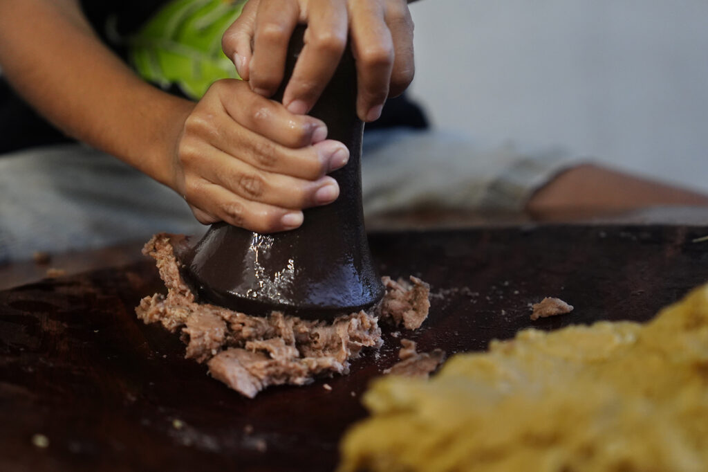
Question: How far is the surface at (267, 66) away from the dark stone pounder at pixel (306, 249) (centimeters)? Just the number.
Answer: 9.6

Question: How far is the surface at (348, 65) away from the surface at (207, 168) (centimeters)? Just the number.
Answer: 9.7

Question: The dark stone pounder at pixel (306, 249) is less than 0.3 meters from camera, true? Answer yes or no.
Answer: No.

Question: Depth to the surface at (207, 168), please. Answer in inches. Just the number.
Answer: 21.6

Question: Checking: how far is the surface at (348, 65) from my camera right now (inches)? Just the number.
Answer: 20.1

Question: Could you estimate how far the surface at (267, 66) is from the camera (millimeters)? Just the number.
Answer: 499

